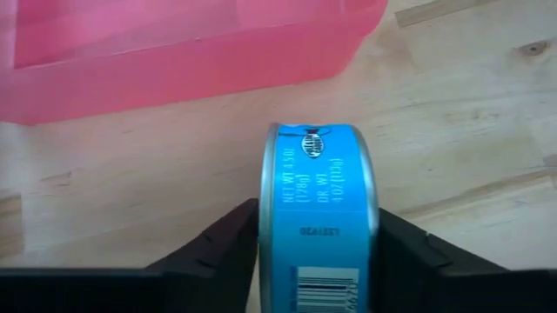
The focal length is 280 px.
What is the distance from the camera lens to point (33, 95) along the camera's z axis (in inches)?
5.72

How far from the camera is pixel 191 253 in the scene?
0.208 ft

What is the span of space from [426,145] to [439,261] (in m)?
0.115

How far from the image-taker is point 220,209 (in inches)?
6.58

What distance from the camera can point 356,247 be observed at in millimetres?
79

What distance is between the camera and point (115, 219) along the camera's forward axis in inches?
6.82

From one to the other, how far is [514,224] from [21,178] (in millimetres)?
300

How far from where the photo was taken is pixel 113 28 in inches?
7.70

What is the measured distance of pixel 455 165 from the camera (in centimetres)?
15.7

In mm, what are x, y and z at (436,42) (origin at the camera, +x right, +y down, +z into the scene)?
(94, -71, 170)

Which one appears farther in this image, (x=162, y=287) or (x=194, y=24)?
(x=194, y=24)

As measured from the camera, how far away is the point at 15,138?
19.0 cm

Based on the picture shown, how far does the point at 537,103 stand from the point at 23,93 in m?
0.277

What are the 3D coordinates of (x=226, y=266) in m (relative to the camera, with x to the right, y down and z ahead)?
(-0.012, 0.024, 0.063)

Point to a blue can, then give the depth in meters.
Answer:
[321, 191], 0.084 meters

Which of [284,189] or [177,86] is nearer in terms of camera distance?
[284,189]

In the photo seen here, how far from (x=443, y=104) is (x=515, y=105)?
39 millimetres

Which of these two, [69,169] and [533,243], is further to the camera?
[69,169]
